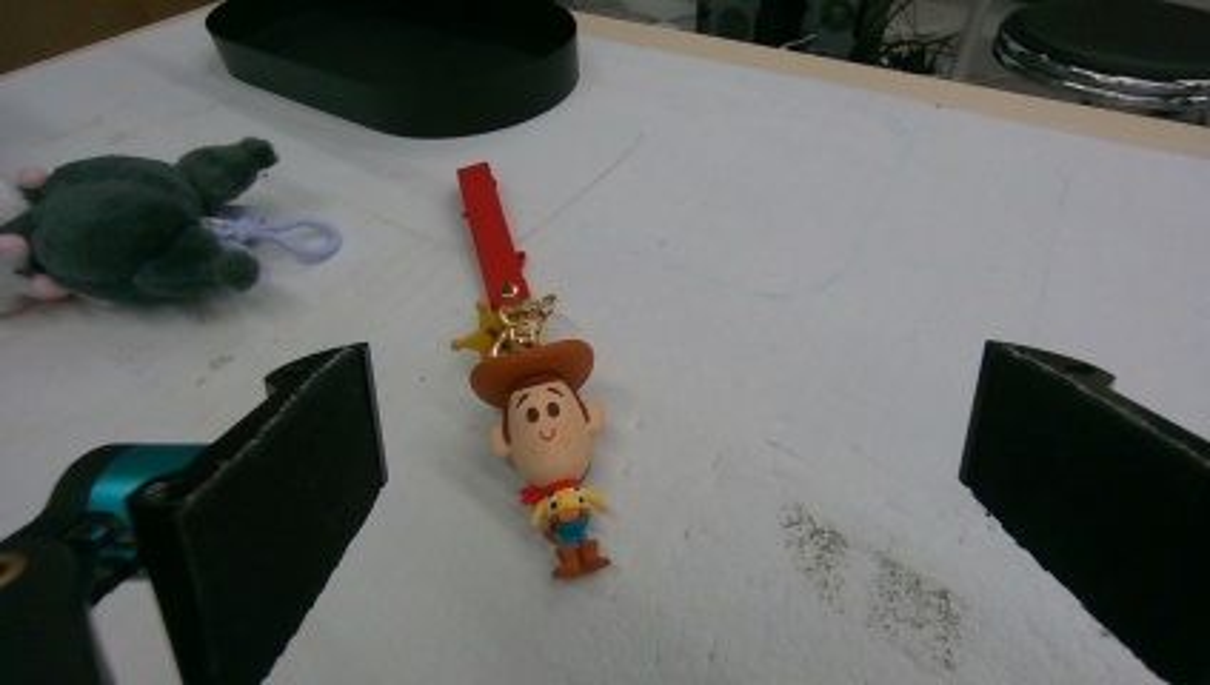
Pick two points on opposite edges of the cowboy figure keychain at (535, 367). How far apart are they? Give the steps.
True size ≈ 3.8 cm
Endpoints: (473, 390), (589, 348)
Apparent size = √((589 - 473)² + (390 - 348)²) = 123 px
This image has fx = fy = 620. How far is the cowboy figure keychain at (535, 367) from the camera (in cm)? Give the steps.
Depth = focal length × true size / apparent size = 620 × 3.8 / 123 = 19.2 cm
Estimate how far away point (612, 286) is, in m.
0.256
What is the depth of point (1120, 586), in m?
0.071
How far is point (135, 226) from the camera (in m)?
0.237
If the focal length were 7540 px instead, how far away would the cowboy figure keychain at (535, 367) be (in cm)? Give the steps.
Depth = focal length × true size / apparent size = 7540 × 3.8 / 123 = 232.9 cm
